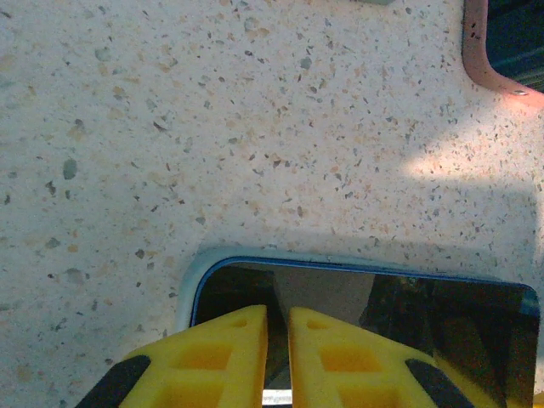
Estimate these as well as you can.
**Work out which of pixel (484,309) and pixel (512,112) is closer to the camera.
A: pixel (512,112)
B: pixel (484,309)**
B: pixel (484,309)

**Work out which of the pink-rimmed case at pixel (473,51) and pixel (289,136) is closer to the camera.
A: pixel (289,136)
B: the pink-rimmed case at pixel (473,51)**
A: pixel (289,136)

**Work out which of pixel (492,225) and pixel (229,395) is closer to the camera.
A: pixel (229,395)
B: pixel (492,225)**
A: pixel (229,395)

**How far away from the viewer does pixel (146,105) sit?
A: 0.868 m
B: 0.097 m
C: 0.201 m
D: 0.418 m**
B: 0.097 m

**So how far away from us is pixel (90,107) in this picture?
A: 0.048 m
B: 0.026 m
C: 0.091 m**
C: 0.091 m

